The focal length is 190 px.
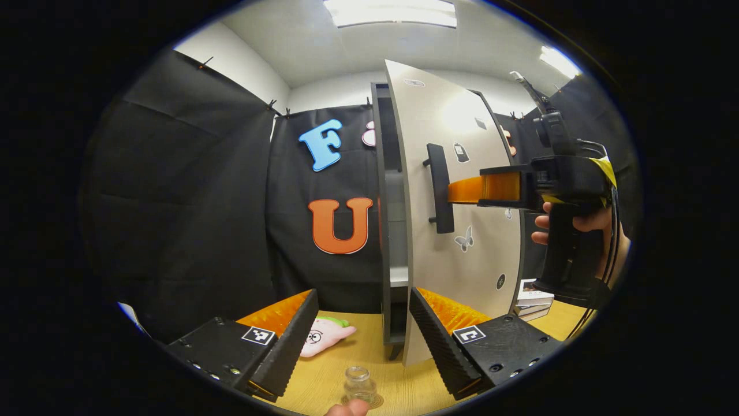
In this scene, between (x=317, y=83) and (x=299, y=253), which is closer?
(x=299, y=253)

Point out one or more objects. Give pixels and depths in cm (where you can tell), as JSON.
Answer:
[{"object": "pink plush toy", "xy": [325, 334], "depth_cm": 43.6}, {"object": "cabinet door", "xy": [456, 242]}, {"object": "bottle", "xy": [358, 384]}, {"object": "counter", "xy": [404, 387]}, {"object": "coaster", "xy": [375, 400]}]

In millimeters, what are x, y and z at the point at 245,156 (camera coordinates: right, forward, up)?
(-596, 730, 289)

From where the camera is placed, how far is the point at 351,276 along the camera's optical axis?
78.3 centimetres

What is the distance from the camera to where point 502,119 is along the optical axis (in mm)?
861

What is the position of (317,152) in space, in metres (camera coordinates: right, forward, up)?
(-0.265, 0.922, 0.340)

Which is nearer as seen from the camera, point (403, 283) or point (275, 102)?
point (403, 283)

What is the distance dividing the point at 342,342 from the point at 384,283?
41.4 centimetres

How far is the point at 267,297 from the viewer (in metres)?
0.73

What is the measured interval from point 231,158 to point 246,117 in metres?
0.28

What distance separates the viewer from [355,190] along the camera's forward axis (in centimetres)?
85.8

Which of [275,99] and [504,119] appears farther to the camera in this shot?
[275,99]

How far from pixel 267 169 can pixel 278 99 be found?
3.709ft

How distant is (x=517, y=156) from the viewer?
0.82 meters

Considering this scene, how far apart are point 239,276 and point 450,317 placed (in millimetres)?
881

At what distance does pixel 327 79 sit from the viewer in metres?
1.47

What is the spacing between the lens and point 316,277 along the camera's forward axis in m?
0.81

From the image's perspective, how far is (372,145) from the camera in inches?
36.06
